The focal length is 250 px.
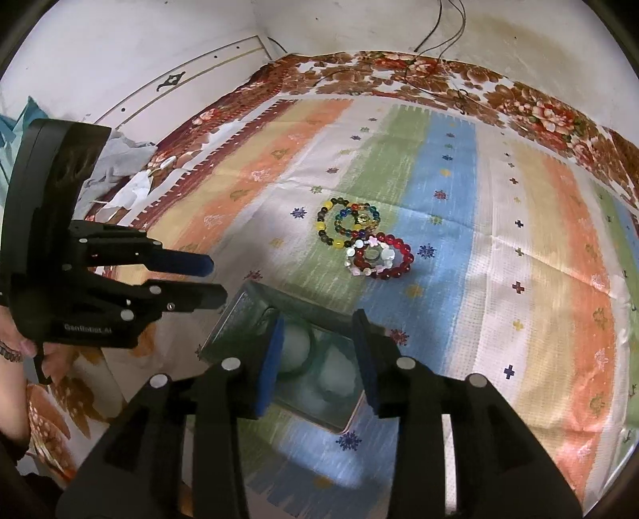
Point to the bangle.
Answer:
(307, 359)

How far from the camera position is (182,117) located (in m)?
0.763

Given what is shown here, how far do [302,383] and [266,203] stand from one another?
28.1cm

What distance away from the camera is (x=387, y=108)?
1.795 feet

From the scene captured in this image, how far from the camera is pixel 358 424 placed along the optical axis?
0.194 m

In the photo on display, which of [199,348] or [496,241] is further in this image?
[496,241]

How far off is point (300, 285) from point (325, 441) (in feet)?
0.601

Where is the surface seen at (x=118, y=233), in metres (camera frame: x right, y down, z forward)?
(-0.162, -0.020, 0.147)

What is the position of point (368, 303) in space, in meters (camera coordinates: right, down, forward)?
(0.056, 0.050, 0.271)

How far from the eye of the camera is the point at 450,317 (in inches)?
9.38

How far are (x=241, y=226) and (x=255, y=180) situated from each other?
4.67 inches

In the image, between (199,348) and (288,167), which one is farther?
(288,167)

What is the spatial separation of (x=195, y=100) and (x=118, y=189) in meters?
0.527

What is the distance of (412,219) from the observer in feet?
1.074

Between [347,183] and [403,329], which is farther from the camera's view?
[347,183]

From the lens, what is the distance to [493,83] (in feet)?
1.769

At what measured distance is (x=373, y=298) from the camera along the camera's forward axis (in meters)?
0.274

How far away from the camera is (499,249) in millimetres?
275
